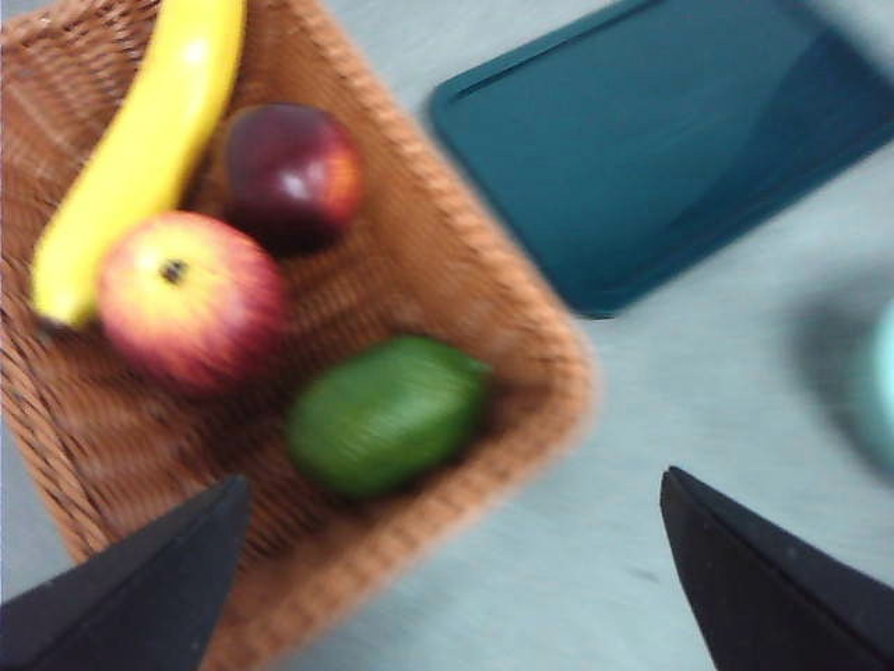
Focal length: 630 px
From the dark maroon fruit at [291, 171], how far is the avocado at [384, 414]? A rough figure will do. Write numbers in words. Five inches.
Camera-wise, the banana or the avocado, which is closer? The avocado.
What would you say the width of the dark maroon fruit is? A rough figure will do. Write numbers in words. Two inches.
